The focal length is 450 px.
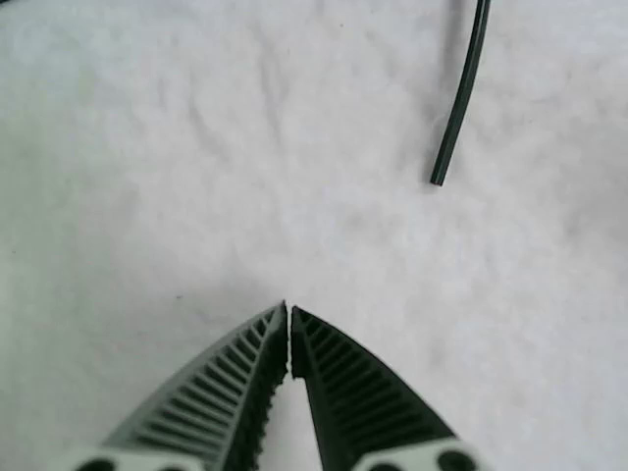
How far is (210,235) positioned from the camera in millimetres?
156

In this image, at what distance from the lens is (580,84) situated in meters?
0.16

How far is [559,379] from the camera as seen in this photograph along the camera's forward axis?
15.1 centimetres

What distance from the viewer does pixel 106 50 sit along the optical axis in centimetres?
16.0

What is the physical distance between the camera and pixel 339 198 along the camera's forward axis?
158 millimetres

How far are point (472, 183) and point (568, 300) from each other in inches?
2.03

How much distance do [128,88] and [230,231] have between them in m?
0.06

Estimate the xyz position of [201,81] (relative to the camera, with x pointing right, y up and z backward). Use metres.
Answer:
(-0.038, 0.054, -0.160)

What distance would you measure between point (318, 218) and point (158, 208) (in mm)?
57

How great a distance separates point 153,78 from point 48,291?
0.08 m

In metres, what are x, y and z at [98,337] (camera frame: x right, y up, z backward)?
(-0.071, -0.036, -0.153)

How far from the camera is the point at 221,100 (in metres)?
0.16

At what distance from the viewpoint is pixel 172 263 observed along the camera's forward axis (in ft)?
0.51

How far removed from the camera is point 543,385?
0.15m

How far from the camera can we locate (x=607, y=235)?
0.15 m

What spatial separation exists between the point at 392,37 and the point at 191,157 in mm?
84

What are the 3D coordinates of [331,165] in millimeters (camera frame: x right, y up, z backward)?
(9, 24, -158)

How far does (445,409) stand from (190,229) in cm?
10.7
